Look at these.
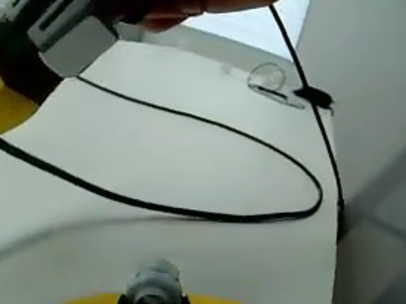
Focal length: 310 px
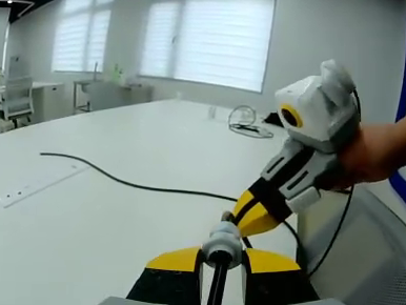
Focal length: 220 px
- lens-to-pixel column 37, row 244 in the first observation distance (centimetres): 18.8
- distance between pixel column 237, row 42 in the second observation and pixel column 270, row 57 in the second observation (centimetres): 43.4
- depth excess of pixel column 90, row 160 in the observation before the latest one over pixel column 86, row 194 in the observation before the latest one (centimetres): 5.8
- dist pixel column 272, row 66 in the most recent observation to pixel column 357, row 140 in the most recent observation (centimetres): 230.5
